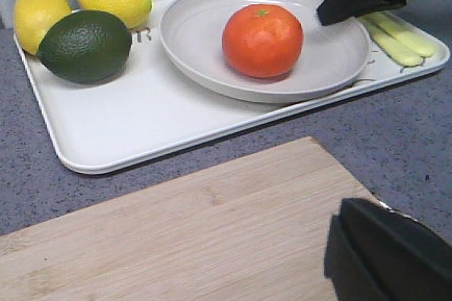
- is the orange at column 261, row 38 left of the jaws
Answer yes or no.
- No.
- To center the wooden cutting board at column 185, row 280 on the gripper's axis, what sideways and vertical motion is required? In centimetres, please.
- Move 2cm to the right and 12cm down to align with the wooden cutting board.
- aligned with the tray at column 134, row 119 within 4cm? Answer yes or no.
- No.
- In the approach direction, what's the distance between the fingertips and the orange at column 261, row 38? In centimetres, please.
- I'd say 33cm.
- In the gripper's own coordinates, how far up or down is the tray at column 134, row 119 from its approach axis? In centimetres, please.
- For the arm to point straight at the tray at column 134, row 119, its up/down shift in the gripper's frame is 8cm down.
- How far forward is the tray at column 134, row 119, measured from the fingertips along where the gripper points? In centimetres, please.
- 31cm in the pointing direction.
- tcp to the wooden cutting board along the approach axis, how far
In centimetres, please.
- 15cm forward.
